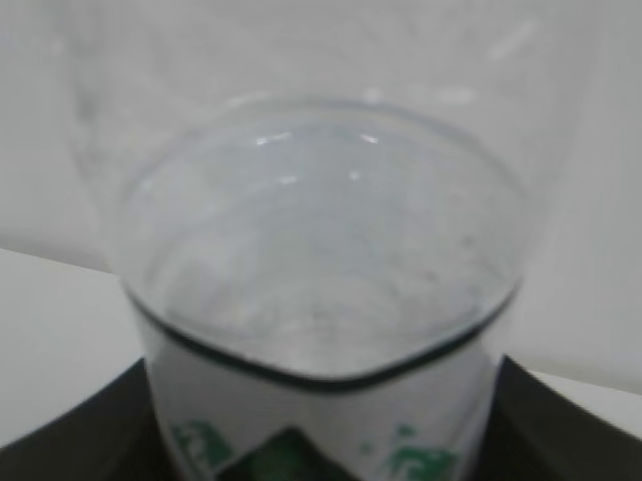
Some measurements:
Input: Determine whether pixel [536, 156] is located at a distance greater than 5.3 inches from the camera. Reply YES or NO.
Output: YES
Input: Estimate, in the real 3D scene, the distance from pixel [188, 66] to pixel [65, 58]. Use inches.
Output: About 3.4 inches
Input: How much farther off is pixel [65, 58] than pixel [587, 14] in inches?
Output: About 2.5 inches
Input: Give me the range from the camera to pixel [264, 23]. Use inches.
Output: About 11.0 inches
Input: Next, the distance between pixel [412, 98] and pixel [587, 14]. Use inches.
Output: About 3.8 inches
